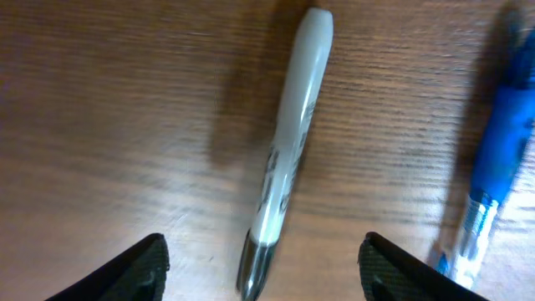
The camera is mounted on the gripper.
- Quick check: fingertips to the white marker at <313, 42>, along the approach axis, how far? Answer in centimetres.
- 1.0 cm.
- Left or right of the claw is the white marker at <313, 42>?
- Right.
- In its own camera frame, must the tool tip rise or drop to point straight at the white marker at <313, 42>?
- Up.
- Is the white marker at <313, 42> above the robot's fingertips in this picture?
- Yes.
